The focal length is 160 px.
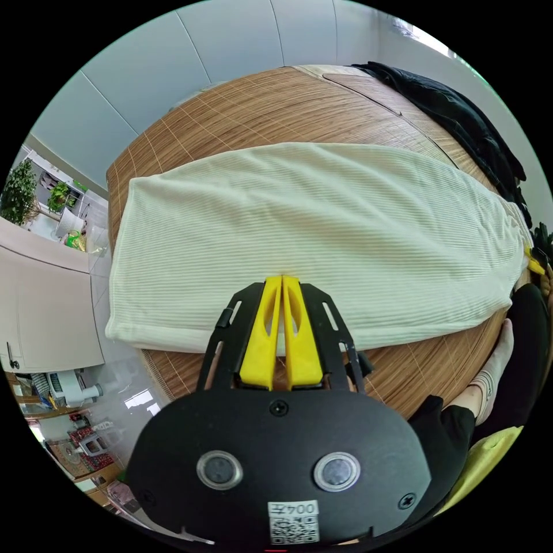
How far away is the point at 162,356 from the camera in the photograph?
0.226 metres

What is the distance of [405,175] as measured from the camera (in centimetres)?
20.6

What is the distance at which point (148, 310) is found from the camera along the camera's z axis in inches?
8.81

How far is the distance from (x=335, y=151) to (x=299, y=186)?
10.7 centimetres

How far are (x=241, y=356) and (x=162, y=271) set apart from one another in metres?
0.251

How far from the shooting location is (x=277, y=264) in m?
0.215

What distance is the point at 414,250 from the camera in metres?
0.189

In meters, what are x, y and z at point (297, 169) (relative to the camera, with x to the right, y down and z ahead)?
(0.028, -0.183, 0.229)

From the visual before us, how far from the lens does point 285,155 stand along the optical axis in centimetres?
23.3

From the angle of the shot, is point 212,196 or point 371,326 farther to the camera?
point 212,196

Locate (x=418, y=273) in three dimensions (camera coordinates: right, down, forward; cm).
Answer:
(20.1, -1.1, 18.5)

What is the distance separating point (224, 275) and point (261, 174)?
0.176 meters

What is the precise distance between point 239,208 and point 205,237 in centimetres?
6.8

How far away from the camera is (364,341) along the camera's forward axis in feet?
0.574

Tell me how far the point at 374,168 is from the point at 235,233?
26.2 centimetres

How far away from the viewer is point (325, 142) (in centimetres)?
25.9

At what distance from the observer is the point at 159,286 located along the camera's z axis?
0.753 feet

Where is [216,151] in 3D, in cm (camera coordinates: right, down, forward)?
(-14.5, -29.6, 28.3)

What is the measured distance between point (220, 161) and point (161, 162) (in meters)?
0.239
